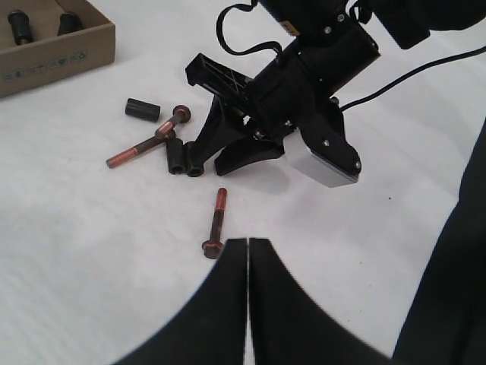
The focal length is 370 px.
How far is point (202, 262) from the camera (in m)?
0.35
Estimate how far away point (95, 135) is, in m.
0.39
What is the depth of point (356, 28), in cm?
27.9
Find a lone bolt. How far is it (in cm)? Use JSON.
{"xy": [216, 222], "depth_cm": 36.2}
